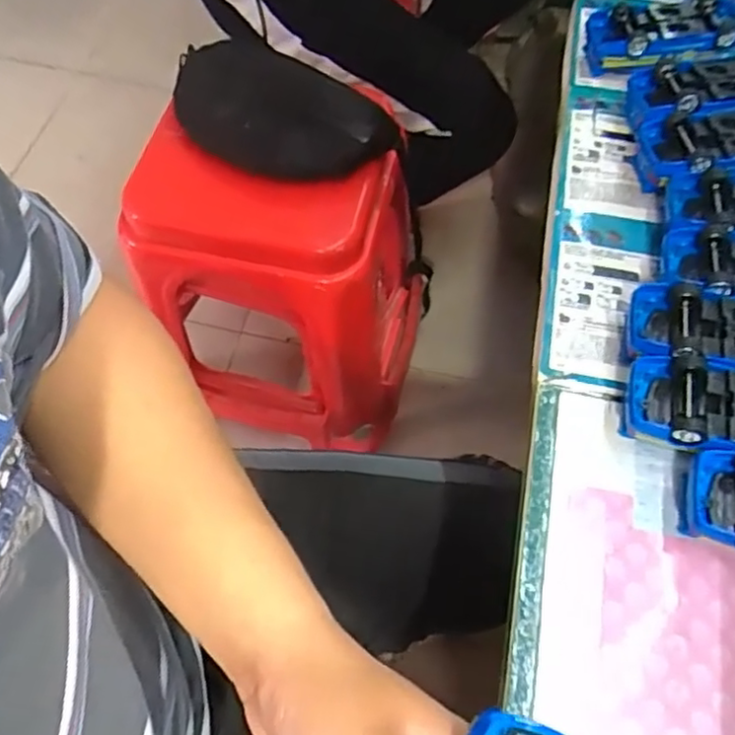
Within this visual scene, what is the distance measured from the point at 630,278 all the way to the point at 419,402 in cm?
78.8

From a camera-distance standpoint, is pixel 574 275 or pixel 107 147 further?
pixel 107 147

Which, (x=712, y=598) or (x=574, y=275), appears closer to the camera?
(x=712, y=598)

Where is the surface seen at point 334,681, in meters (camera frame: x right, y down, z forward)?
(-0.013, 0.128, 0.269)

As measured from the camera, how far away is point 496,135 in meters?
1.102

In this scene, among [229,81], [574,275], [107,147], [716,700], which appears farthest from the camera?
[107,147]

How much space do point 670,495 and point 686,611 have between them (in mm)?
68

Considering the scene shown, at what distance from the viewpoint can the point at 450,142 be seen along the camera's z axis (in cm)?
109.3

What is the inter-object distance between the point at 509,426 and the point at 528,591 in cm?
85.2

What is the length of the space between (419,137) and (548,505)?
0.820m

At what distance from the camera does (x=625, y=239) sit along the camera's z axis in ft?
1.623

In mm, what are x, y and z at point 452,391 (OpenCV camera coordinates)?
(165, 46, 1259)

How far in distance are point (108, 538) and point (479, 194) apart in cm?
139.6

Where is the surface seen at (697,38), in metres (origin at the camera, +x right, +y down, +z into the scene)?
(0.304, -0.303, 0.583)

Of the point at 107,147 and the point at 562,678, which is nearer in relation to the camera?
the point at 562,678

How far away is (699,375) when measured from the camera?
1.314 ft

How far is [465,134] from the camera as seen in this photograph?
109.4cm

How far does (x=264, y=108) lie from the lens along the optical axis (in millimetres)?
755

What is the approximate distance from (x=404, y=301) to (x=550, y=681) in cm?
87.9

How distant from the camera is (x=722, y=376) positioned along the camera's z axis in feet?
1.305

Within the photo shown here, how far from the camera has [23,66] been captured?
1.713 m

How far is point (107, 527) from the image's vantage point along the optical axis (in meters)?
0.342

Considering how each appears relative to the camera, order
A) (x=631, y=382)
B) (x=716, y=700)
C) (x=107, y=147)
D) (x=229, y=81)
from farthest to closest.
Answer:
(x=107, y=147) > (x=229, y=81) > (x=631, y=382) > (x=716, y=700)
